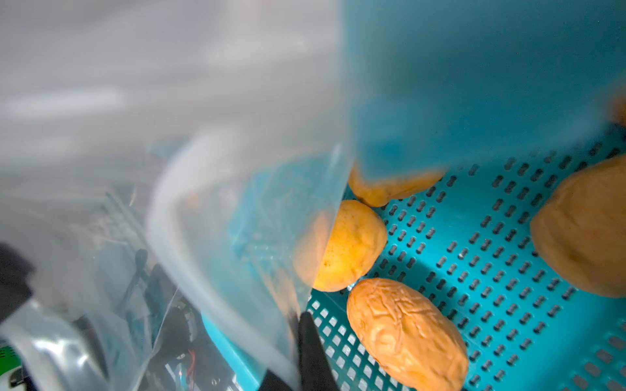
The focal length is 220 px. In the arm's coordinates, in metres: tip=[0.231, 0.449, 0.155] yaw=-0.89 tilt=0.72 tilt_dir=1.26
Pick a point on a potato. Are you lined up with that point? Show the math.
Potato: at (416, 345)
Spot straight below the gripper: (351, 276)
Error right in the picture ≈ 0.045 m
Error up in the picture ≈ -0.038 m
Picture right, in the arm's axes = (cos(yaw), sin(yaw)) = (cos(-0.89), sin(-0.89)) = (0.629, -0.777)
Picture up, in the arm's axes = (-sin(yaw), cos(yaw)) = (0.777, 0.629)
Move = error right × picture right + error up × picture up = 0.045 × (0.629, -0.777) + (-0.038) × (0.777, 0.629) = (-0.001, -0.059) m
Target = tip + move = (0.231, 0.449) + (-0.001, -0.059) = (0.230, 0.390) m
Distance to move = √((-0.001)² + (-0.059)²) = 0.059 m
Lined up (within 0.02 m)? 0.059 ≥ 0.02, so no
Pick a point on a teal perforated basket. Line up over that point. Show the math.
Teal perforated basket: at (544, 334)
Spot straight below the gripper: (351, 276)
Error right in the picture ≈ 0.129 m
Error up in the picture ≈ -0.033 m
Picture right, in the arm's axes = (cos(yaw), sin(yaw)) = (cos(-0.89), sin(-0.89)) = (0.629, -0.777)
Picture up, in the arm's axes = (-sin(yaw), cos(yaw)) = (0.777, 0.629)
Move = error right × picture right + error up × picture up = 0.129 × (0.629, -0.777) + (-0.033) × (0.777, 0.629) = (0.056, -0.121) m
Target = tip + move = (0.231, 0.449) + (0.056, -0.121) = (0.287, 0.328) m
Distance to move = √(0.056² + (-0.121)²) = 0.133 m
Lined up before the move (within 0.02 m)? 0.133 ≥ 0.02, so no
